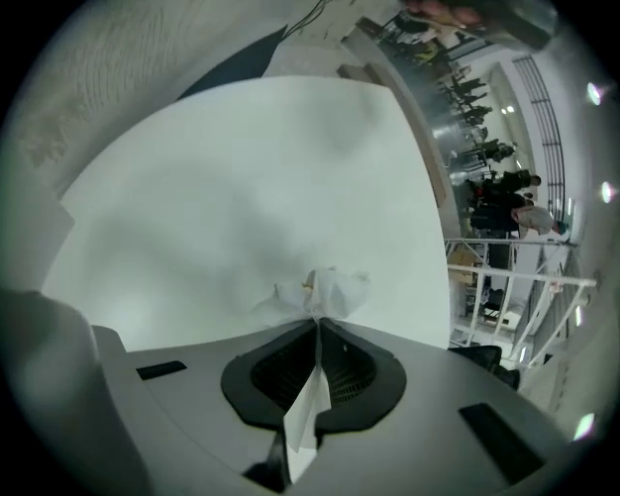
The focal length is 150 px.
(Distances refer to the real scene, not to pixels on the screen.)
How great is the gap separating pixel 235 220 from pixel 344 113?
137mm

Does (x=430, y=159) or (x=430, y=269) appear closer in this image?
(x=430, y=269)

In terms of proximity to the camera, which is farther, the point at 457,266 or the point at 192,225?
the point at 457,266

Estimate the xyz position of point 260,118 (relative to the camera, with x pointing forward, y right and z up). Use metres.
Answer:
(0.085, -0.036, 0.093)

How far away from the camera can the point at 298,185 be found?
100 mm

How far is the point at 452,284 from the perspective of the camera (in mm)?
1708

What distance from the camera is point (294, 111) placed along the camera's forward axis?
94mm

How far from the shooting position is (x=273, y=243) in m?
0.10

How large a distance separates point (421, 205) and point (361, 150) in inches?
4.50

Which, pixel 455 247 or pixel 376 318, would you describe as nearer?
pixel 376 318

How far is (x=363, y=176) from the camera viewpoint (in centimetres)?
12.3

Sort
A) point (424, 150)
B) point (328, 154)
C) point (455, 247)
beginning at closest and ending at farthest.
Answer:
1. point (328, 154)
2. point (424, 150)
3. point (455, 247)

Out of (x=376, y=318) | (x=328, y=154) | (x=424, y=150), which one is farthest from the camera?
(x=424, y=150)

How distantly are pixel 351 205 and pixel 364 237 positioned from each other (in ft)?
0.10

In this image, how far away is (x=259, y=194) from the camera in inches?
3.58

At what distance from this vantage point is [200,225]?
0.08 meters

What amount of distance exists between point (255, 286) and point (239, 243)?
35mm

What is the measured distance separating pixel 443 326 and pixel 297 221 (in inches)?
14.82

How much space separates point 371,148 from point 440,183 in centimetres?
205.9

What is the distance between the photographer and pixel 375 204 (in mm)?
130

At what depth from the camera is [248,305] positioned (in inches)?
4.24

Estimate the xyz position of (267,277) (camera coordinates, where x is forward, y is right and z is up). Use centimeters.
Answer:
(11.2, -3.2, -2.3)

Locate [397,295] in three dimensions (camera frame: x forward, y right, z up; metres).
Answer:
(0.150, 0.099, -0.054)
